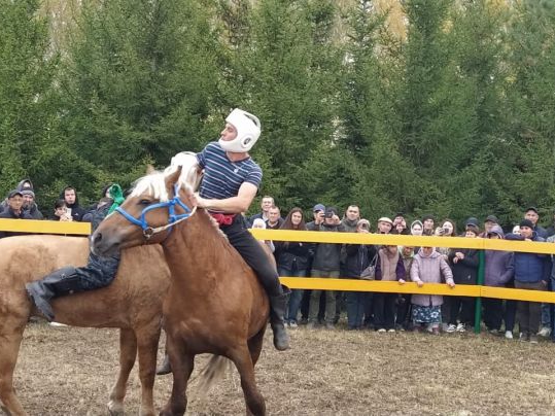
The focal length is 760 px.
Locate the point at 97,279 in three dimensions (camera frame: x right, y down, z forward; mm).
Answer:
(-1524, 606, 6498)

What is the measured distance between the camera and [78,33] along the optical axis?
62.6 feet

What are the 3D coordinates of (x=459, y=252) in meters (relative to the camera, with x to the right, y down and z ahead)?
(2.90, 0.71, 12.04)

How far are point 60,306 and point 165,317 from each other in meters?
1.31

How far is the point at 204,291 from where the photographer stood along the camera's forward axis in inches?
219

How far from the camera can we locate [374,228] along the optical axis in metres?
16.7

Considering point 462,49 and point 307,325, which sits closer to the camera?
point 307,325

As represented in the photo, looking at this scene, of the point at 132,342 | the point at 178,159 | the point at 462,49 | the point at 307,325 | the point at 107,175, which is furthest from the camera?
the point at 462,49

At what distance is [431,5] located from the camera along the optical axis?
56.3ft

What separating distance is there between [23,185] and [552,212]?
11135 mm

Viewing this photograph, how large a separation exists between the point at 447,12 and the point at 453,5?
2417mm

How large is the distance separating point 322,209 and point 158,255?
6043 mm

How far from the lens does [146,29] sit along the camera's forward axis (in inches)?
683

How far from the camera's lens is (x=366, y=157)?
59.4ft

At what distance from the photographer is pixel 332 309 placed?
39.6 feet

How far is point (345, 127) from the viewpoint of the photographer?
1870cm

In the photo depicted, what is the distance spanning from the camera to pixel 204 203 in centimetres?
545

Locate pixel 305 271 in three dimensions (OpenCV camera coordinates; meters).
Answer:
(0.44, 1.00, 12.00)

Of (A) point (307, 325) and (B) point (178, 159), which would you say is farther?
(A) point (307, 325)

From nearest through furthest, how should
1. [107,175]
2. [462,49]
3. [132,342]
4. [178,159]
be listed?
[178,159]
[132,342]
[107,175]
[462,49]

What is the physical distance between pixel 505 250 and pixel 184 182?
7.50 metres

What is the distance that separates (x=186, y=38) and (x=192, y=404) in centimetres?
1190

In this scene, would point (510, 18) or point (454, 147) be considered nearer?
point (454, 147)
